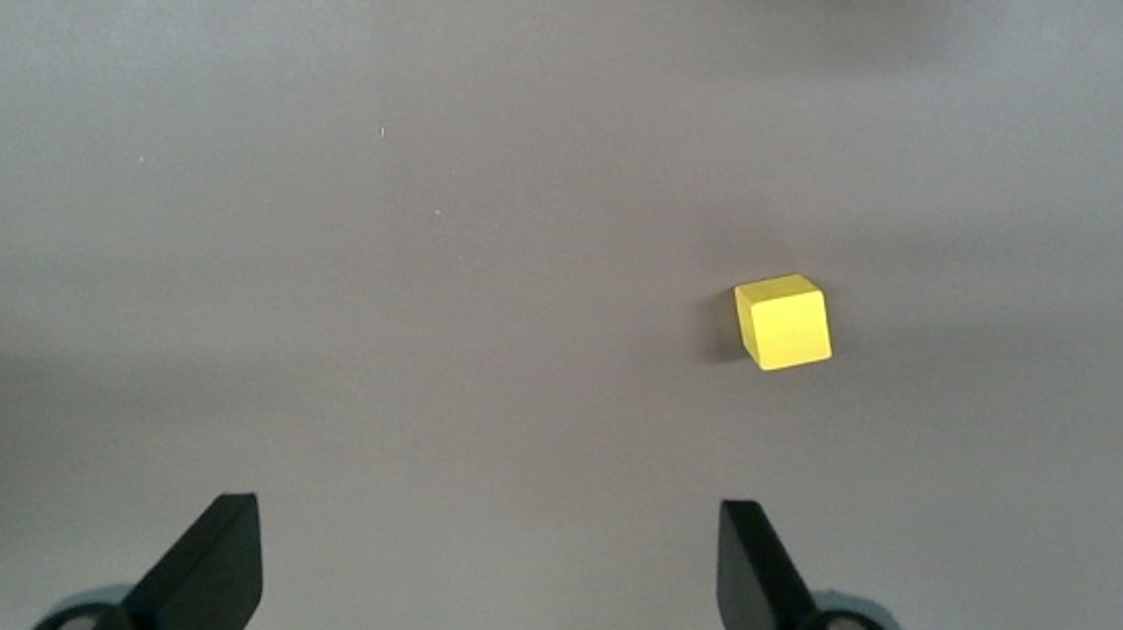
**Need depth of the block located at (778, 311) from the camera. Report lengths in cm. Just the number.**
52.8

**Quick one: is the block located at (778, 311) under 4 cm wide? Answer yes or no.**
no

